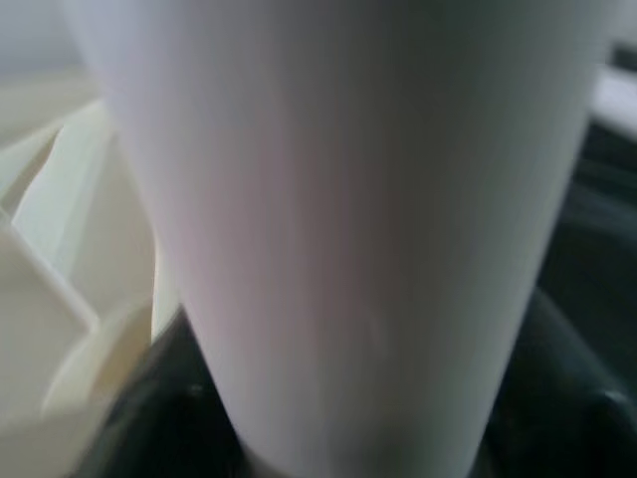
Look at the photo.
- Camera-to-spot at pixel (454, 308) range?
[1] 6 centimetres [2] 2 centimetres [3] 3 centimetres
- 1
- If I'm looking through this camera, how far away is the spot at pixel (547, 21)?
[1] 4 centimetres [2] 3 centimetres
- 1
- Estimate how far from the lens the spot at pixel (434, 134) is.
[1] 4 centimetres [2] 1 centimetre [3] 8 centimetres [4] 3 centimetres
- 1
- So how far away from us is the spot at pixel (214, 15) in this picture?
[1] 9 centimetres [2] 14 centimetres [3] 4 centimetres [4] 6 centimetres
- 3
